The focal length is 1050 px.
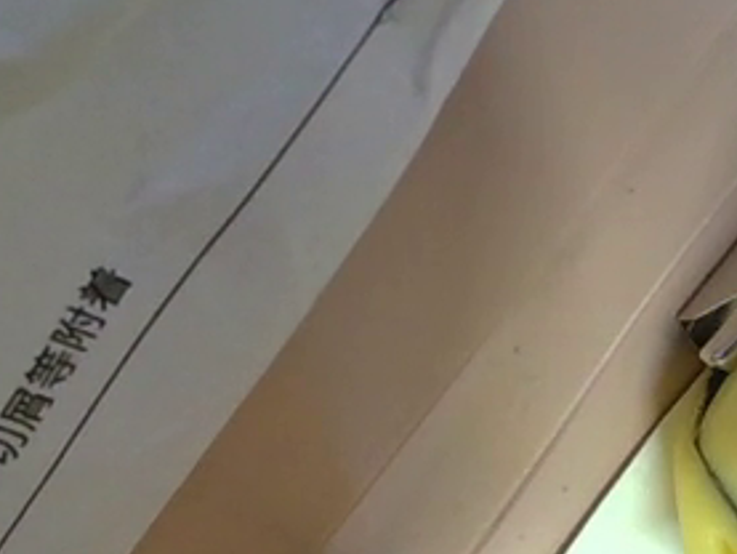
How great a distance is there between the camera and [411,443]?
3.13 inches

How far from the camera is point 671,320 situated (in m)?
0.101

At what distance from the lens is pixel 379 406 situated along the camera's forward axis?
0.242ft

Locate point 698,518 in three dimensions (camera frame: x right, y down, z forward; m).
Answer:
(0.036, 0.026, 0.115)

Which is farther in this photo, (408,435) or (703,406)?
(703,406)

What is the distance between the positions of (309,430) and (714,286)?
4.9 centimetres

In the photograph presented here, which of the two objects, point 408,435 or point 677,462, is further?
point 677,462

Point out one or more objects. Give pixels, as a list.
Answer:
- open folder (610, 134)

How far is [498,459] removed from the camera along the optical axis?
3.54 inches

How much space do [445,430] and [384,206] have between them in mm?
24

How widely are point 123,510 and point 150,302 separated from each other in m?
0.015

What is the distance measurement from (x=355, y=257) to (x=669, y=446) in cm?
6.8

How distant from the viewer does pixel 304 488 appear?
74 mm

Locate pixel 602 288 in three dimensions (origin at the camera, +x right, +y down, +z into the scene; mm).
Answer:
(19, 1, 86)

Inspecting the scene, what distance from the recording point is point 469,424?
8.4cm

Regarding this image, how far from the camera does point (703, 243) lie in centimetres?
9.5

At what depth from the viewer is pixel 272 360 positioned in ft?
0.208
